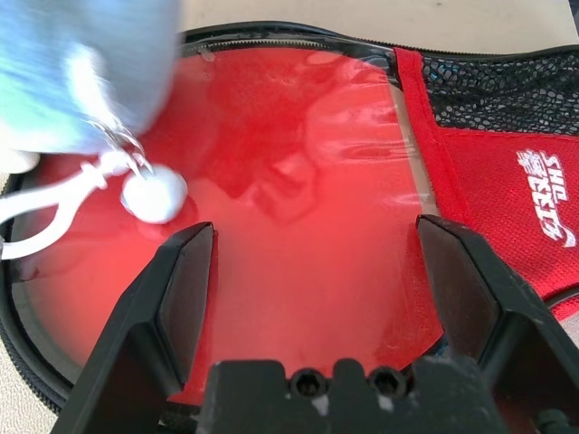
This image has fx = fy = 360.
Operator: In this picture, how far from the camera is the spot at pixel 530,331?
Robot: 69 millimetres or so.
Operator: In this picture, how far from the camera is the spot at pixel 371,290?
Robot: 127 millimetres or so.
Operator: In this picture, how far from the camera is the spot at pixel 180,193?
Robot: 129 millimetres or so.
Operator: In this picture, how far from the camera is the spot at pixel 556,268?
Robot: 124 millimetres or so.
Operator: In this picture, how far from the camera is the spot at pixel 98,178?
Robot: 131 millimetres or so.
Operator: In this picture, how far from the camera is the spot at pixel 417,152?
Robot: 147 millimetres or so.
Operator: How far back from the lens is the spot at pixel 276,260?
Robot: 132 millimetres or so.
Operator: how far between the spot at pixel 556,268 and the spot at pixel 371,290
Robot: The distance is about 65 millimetres.
